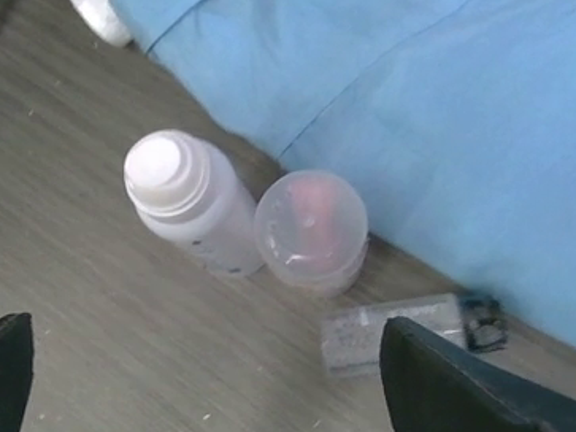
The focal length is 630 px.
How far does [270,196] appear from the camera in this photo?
0.902 feet

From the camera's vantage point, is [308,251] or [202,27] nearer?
[308,251]

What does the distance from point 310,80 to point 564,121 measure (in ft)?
0.43

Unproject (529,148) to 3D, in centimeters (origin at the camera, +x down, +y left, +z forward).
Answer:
(-3.3, -12.0, 33.2)

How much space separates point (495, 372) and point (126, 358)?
291 mm

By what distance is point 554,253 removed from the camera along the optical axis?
1.039 feet

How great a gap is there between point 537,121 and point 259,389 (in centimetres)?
20.4

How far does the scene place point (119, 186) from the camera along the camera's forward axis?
0.39m

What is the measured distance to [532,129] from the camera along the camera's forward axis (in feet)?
1.09

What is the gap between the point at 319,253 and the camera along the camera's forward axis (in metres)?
0.27

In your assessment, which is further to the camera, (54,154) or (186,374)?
(54,154)

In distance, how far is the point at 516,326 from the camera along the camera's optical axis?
34.4 cm

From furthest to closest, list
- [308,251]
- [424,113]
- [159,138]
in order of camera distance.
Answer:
[424,113] > [308,251] > [159,138]

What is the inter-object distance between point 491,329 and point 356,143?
0.383 feet

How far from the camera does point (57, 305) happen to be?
0.37 metres

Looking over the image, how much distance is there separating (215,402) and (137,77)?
212 mm

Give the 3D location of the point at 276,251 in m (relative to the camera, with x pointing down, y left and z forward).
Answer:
(0.016, 0.005, 0.270)

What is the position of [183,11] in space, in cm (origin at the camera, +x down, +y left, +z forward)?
(-11.5, 6.0, 35.6)

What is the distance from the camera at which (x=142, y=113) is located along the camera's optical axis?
397 mm

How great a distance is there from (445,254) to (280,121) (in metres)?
0.11

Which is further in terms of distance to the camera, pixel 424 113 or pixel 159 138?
pixel 424 113

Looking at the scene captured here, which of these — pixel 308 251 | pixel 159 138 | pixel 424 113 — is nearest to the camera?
pixel 159 138

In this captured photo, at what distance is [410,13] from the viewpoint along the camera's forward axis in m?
0.36
